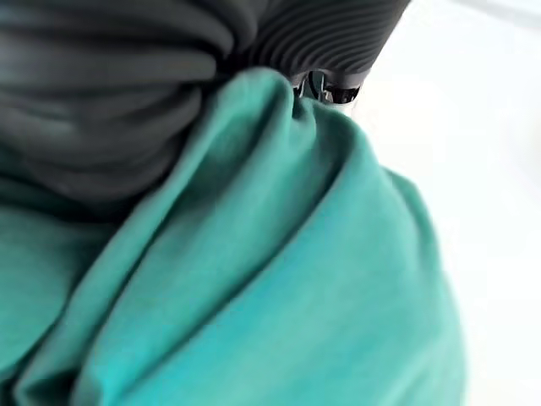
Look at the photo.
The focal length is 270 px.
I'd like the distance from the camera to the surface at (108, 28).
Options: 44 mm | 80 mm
44 mm
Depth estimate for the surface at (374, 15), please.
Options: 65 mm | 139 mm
65 mm
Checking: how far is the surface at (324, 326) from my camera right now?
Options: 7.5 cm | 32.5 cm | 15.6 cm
7.5 cm
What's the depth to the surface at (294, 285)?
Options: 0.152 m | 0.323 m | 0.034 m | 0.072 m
0.072 m
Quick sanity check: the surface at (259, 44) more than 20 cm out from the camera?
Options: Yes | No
No
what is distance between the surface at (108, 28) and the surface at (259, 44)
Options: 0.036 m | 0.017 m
0.036 m
